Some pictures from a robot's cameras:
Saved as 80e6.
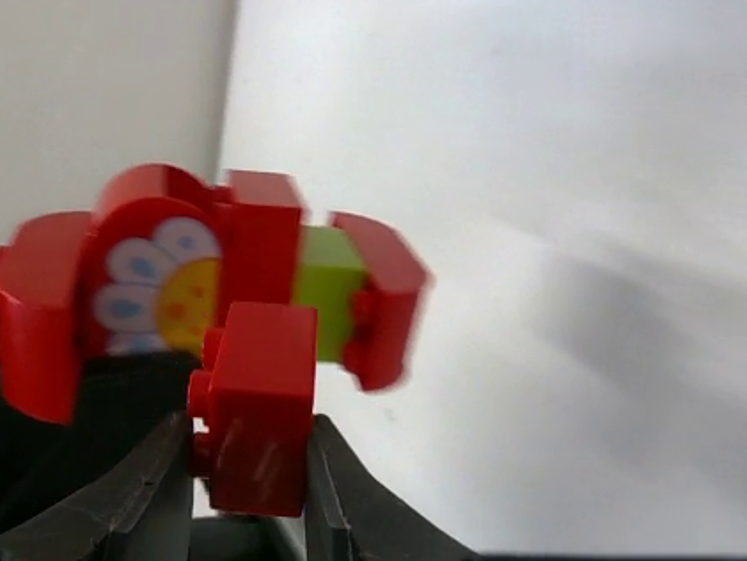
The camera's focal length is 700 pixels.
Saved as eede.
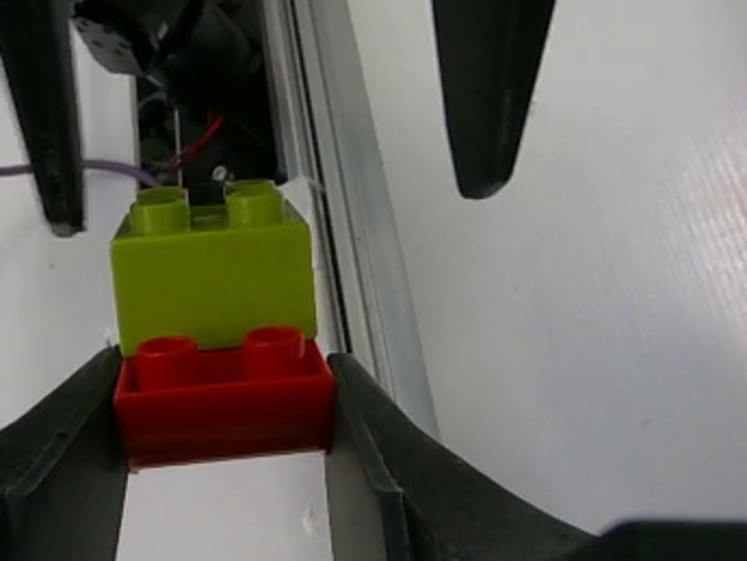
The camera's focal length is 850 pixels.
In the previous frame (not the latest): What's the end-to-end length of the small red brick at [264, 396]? Around 4.3 cm.
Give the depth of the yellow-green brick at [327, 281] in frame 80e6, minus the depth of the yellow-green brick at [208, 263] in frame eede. 5.9 cm.
